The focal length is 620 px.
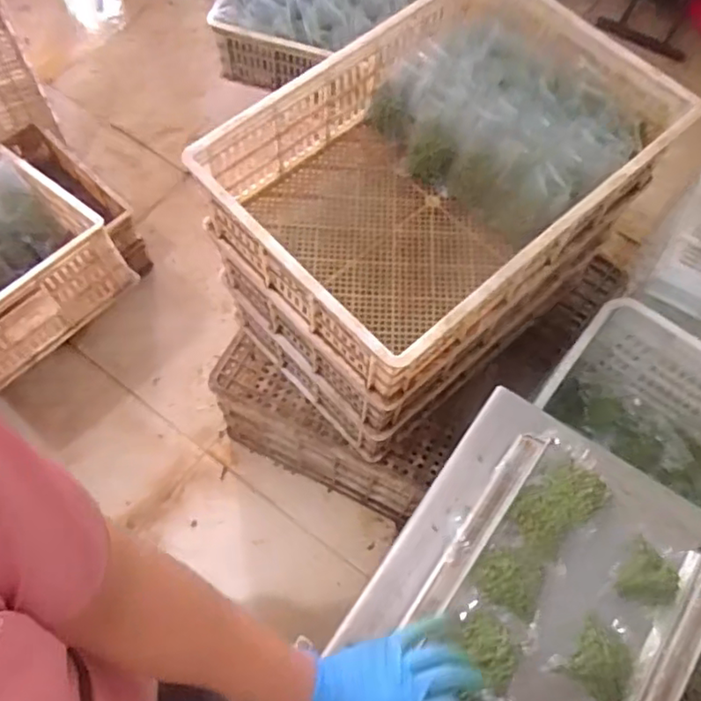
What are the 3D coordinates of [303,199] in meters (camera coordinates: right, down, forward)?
(-0.084, -0.262, 1.098)

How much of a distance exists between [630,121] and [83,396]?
4.691ft

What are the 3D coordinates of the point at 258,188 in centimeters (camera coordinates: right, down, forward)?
(-16.4, -28.4, 110.3)

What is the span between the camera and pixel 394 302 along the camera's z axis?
1004 millimetres

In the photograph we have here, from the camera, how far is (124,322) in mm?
1801

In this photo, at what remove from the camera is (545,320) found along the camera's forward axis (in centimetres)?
137.5

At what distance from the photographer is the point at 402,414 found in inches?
40.38

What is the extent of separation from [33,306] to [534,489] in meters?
1.05

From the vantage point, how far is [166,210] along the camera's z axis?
6.570 ft

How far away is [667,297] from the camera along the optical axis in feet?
4.25

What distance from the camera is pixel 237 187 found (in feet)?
3.48

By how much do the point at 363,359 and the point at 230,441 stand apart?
799mm

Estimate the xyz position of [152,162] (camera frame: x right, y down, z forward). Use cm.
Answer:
(-67.3, -63.2, 210.9)

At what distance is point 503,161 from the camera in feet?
3.32

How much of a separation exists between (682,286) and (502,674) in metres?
0.96

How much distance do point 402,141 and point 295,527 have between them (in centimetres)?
91.5

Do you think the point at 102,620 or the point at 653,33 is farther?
the point at 653,33

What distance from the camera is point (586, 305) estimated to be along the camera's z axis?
1367mm

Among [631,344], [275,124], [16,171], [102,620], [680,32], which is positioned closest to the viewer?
[102,620]

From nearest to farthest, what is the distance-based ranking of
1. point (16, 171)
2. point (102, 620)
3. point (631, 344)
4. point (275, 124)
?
point (102, 620)
point (275, 124)
point (631, 344)
point (16, 171)

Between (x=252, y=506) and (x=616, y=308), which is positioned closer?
(x=616, y=308)

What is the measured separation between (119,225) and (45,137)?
358 mm

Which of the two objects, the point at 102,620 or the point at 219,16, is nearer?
the point at 102,620
